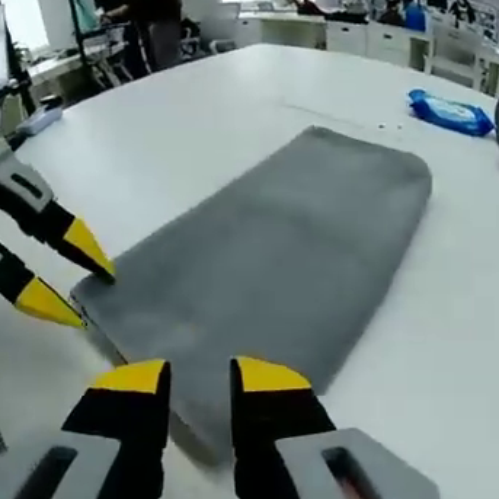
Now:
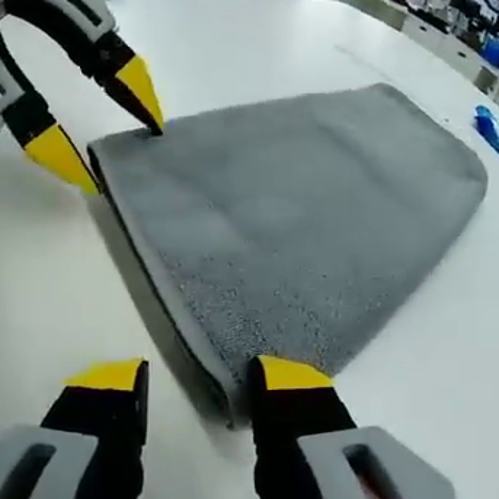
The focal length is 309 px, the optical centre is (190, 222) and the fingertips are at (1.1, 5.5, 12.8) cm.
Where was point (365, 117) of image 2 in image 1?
[298, 173]
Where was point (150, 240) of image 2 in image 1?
[135, 353]
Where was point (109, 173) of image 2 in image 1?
[91, 310]
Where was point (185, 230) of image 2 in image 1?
[162, 343]
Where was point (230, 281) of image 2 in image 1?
[206, 366]
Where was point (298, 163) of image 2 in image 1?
[239, 252]
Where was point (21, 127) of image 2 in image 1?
[7, 285]
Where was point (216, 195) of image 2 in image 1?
[178, 308]
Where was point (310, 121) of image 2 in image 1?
[246, 203]
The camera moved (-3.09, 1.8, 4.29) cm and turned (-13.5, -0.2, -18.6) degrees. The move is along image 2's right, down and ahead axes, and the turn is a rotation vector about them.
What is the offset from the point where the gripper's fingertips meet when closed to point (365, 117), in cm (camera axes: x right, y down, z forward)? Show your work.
In image 1: (298, 173)
Lens distortion: too large to triangulate
Depth ≈ 25.0 cm
Right of the camera ≈ 16.8 cm
Down from the camera ≈ -10.2 cm
Offset = (right, down, depth) − fingertips = (16.8, -10.2, 25.0) − (1.1, 5.5, 12.8) = (15.7, -15.7, 12.2) cm
Between the fingers? no
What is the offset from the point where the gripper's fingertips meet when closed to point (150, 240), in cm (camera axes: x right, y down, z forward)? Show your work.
In image 1: (135, 353)
Lens distortion: too large to triangulate
Depth ≈ 15.0 cm
Right of the camera = (x − centre x) × depth ÷ focal length = (150 − 190) × 15.0 ÷ 309 = -1.9 cm
Down from the camera = (y − centre y) × depth ÷ focal length = (240 − 222) × 15.0 ÷ 309 = 0.9 cm
Offset = (right, down, depth) − fingertips = (-1.9, 0.9, 15.0) − (1.1, 5.5, 12.8) = (-3.0, -4.6, 2.2) cm
Between the fingers? no
